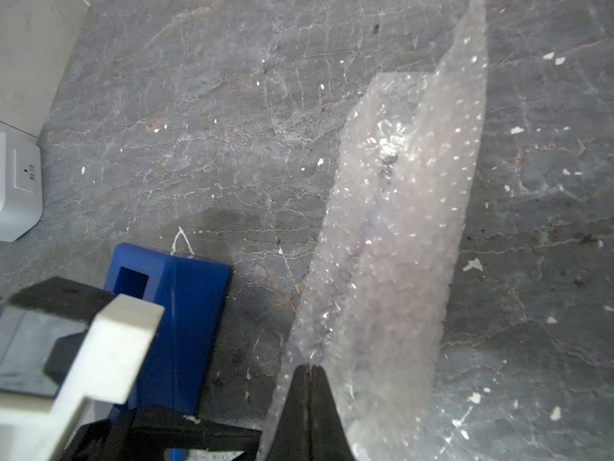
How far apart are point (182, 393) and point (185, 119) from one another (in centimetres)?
25.2

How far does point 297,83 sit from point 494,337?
0.794 feet

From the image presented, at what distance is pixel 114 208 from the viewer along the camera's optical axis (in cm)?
30.4

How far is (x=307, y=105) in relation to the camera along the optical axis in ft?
0.770

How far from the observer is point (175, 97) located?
12.02 inches

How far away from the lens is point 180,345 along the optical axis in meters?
0.184

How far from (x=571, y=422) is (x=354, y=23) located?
30.5 cm

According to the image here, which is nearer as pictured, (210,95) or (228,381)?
(228,381)

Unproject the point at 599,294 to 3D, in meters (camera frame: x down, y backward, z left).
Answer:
(0.033, -0.138, -0.161)

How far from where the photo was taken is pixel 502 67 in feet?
0.594

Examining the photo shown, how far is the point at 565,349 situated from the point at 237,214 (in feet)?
0.790

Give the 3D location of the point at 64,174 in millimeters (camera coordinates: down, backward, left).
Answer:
(-71, -360, 330)

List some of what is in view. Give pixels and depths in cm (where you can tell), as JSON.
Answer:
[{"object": "bubble wrap", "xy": [403, 200]}, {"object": "blue tape dispenser", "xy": [181, 319], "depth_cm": 18.3}]

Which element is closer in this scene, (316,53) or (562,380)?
(562,380)

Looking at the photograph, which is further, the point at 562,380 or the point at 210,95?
the point at 210,95

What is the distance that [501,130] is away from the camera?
173mm

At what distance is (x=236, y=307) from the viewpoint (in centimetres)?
21.8

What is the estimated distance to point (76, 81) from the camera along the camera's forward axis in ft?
1.326
